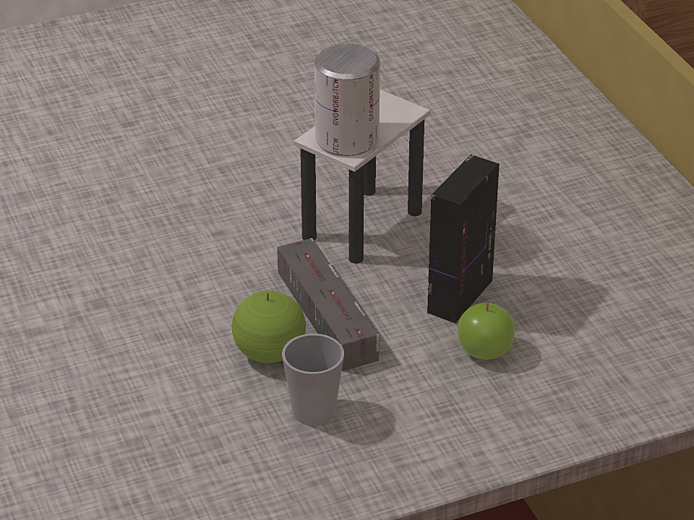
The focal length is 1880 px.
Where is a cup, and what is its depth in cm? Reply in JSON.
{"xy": [313, 376], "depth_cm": 195.4}
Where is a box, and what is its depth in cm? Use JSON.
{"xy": [462, 237], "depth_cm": 207.8}
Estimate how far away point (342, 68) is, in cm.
209.8
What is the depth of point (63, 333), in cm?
213.1
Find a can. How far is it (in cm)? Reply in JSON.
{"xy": [347, 99], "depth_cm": 210.3}
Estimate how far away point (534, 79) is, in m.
2.560
